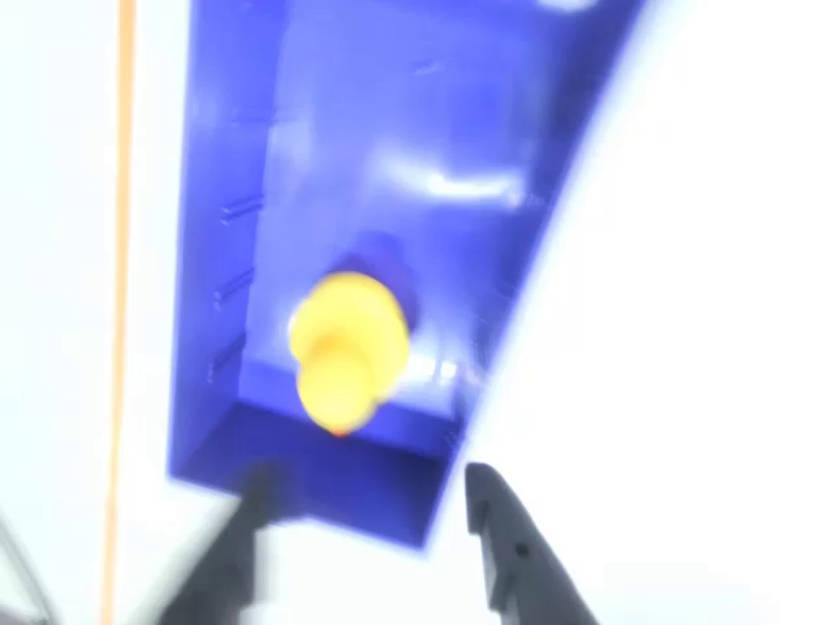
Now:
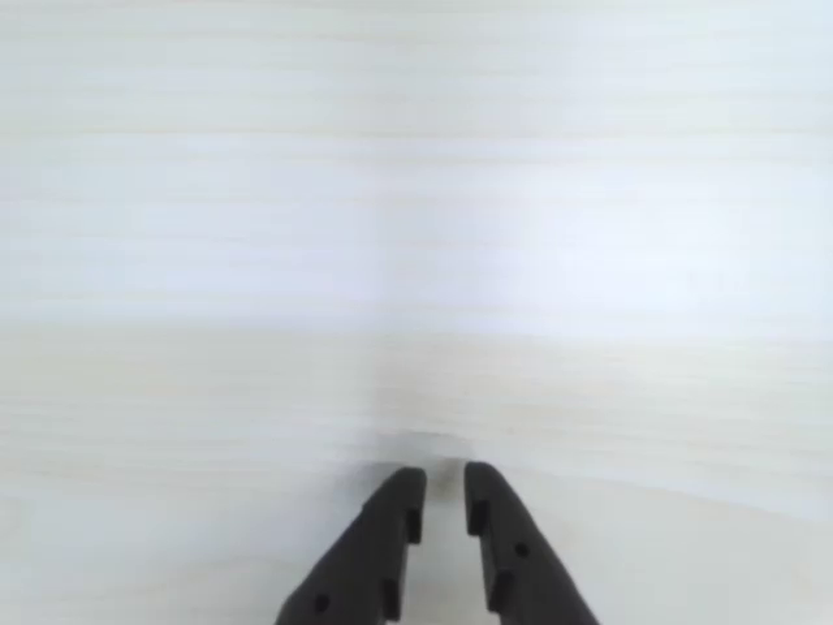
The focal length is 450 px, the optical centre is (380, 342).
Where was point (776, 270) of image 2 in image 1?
out of view
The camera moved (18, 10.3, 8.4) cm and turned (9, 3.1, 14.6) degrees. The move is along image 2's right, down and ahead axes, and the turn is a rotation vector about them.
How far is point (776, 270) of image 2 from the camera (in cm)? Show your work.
Same point in image 1: out of view, so can't triangulate
Depth ≈ 13.0 cm
